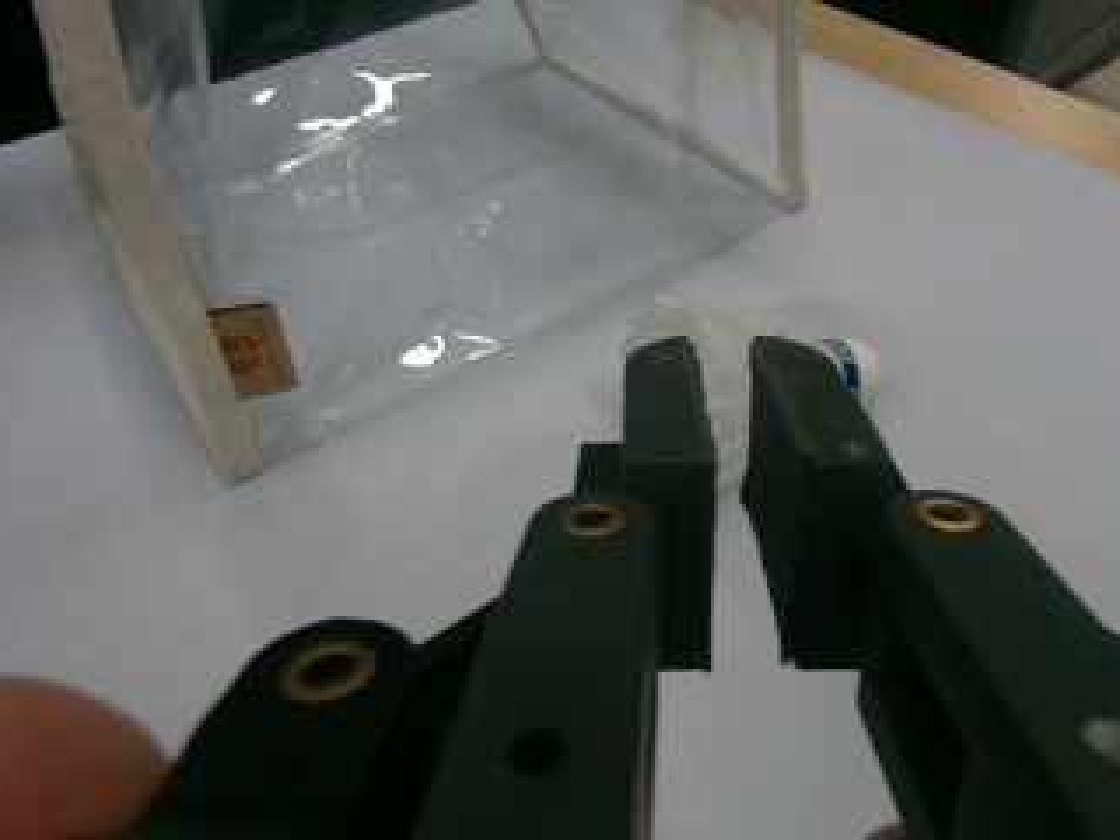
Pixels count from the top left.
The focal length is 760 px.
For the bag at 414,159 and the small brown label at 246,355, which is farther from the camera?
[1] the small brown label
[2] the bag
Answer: 2
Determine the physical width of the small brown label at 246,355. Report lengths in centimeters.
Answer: 1.7 centimeters.
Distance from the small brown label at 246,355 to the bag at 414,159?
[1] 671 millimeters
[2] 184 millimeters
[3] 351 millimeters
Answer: 2
